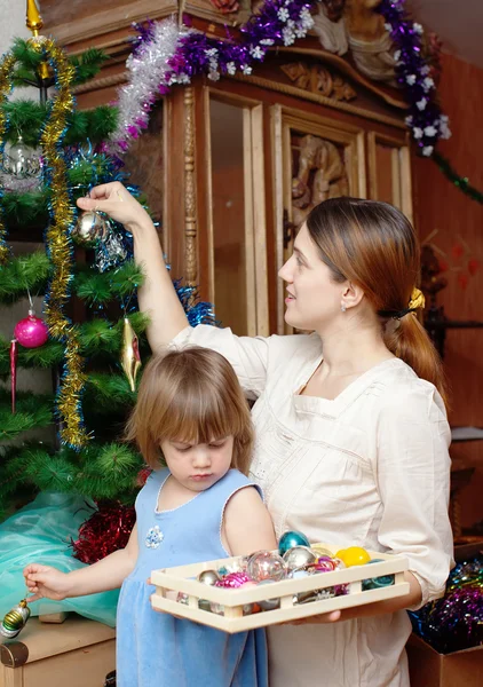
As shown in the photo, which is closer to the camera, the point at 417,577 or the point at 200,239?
the point at 417,577

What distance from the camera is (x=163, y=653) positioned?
4.77 ft

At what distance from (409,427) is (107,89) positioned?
152 cm

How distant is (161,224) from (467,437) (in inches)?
89.6

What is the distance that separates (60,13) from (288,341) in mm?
1337

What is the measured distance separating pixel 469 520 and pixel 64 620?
3.47 m

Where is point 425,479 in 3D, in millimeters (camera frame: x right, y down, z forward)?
(331, 244, 1502)

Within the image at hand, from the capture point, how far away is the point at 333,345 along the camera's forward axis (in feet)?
5.75

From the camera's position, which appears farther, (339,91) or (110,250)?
(339,91)

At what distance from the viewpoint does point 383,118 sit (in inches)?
122

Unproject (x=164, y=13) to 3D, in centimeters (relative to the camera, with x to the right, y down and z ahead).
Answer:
(-21, -92, 232)

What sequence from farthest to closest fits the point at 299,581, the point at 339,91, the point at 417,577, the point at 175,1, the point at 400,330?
the point at 339,91 → the point at 175,1 → the point at 400,330 → the point at 417,577 → the point at 299,581

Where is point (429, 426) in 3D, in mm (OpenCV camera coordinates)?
(346, 152, 1532)

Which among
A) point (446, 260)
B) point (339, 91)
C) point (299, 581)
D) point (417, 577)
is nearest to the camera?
point (299, 581)

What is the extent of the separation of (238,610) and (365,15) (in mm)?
2439

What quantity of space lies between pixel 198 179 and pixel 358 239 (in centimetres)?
86

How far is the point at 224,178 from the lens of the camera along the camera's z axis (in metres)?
2.53

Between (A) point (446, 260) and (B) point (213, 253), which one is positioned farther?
(A) point (446, 260)

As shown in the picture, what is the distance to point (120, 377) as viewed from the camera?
186cm

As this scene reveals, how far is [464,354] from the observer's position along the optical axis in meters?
4.99

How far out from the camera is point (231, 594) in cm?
113

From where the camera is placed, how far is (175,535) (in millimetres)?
1527

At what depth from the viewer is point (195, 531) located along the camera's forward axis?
1.51 m
